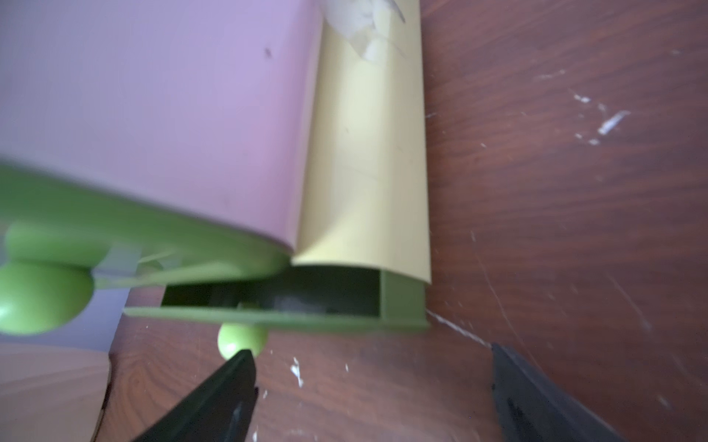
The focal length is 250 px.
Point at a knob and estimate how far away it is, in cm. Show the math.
Pixel: (240, 339)
Endpoints: (217, 341), (265, 343)
Apparent size = sqrt((265 - 217)^2 + (343 - 341)^2) = 48 px
Actual size: about 2.6 cm
Depth = focal length * actual size / apparent size = 250 * 2.6 / 48 = 13.5 cm
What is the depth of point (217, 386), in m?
0.071
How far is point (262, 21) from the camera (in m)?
0.076
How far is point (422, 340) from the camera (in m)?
0.117
